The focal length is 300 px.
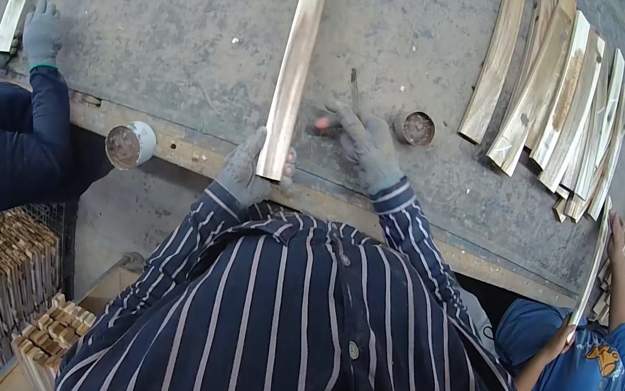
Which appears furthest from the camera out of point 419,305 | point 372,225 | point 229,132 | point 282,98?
point 372,225

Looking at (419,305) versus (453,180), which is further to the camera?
(453,180)

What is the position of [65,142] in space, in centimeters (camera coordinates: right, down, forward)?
(-43.1, -9.6, 38.4)

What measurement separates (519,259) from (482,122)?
0.321 metres

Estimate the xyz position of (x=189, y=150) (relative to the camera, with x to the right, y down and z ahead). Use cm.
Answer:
(-20.7, -7.8, 47.2)

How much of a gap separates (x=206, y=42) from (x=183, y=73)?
6.7 cm

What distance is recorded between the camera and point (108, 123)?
45.5 cm

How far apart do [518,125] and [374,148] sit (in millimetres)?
307

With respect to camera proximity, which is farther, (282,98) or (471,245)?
(471,245)

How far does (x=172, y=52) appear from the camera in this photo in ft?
1.408

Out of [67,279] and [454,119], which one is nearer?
[454,119]

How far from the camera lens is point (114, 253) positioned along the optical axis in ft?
4.571

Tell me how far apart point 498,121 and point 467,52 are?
14.0 centimetres

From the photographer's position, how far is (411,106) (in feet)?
1.539

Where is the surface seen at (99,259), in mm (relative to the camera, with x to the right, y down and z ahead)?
(-1246, 388, 1396)

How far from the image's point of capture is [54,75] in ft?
1.153

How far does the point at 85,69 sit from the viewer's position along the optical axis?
0.415 metres

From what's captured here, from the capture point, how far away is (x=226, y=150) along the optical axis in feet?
1.557

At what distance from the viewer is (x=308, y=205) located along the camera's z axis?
19.85 inches

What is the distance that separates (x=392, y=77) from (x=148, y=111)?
1.394 feet

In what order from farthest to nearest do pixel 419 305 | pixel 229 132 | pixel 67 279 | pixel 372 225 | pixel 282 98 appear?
pixel 67 279 > pixel 372 225 > pixel 229 132 > pixel 282 98 > pixel 419 305

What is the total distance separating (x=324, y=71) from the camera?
1.500 feet

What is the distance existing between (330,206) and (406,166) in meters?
0.150
